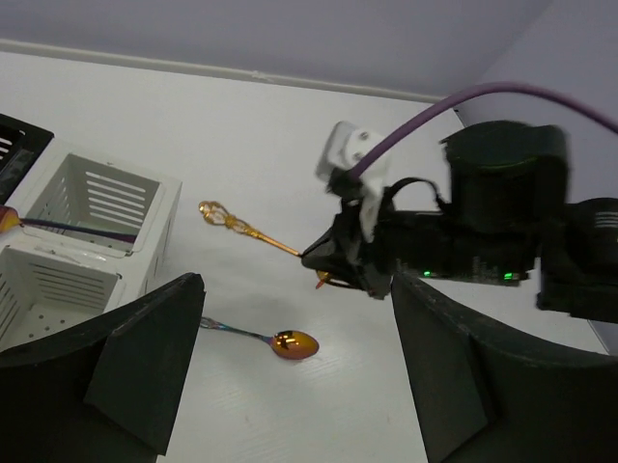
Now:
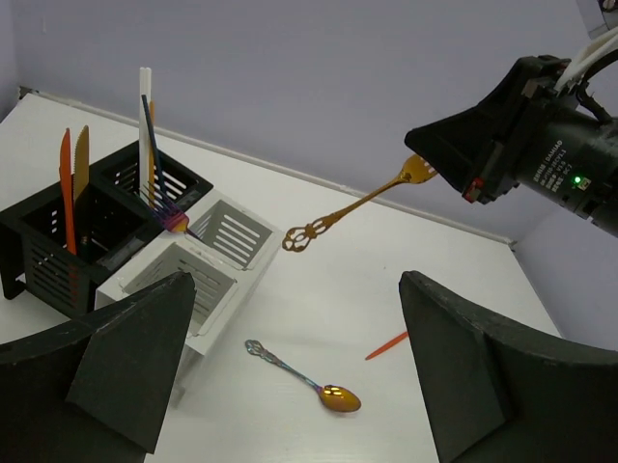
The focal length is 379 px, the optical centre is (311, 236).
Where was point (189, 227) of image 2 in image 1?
[26, 214]
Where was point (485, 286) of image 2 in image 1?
[431, 164]
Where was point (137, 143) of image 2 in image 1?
out of view
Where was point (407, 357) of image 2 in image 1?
hidden
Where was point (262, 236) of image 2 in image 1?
[148, 191]
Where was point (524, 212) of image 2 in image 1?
[465, 66]
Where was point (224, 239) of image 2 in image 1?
[101, 200]
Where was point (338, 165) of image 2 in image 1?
[241, 47]
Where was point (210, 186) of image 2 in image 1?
[49, 136]
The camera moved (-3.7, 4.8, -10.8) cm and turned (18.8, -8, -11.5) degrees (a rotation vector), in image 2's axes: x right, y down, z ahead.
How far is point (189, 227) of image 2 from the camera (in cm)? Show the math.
Match in image 1: (26, 214)
Lens distortion: small
Corrected for the turn = (26, 214) rotated by (-18.8, 8, 11.5) degrees = (96, 288)
Shift in x = 96 − 189 = -93 px
Pixels from centre = 96 − 311 = -215 px
Depth = (focal length × move right − pixels from centre × move ahead) / shift = (379 × (-3.7) − (-215) × (-10.8)) / (-93) = (-1402.3 − 2322) / (-93) = -3724.3 / (-93) = 40.0 cm
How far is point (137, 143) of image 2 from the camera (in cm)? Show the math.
Match in image 1: out of view, so can't triangulate
Depth by eye ≈ 44.3 cm
